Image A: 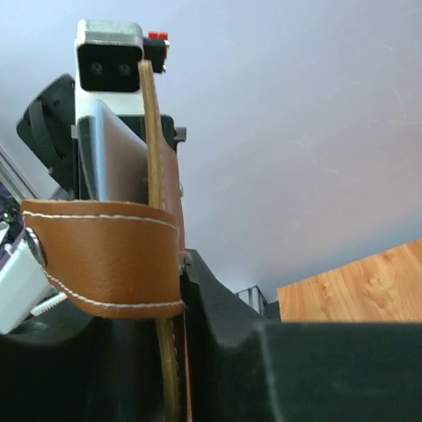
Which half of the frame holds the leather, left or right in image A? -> Left
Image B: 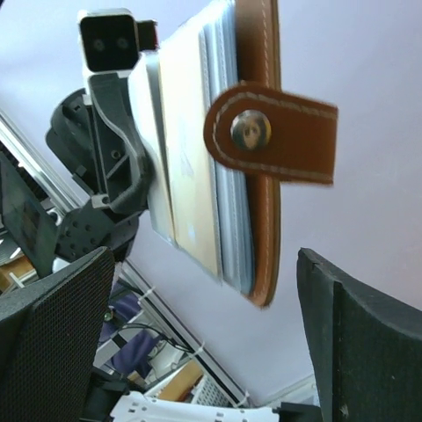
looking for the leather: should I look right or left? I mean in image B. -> Right
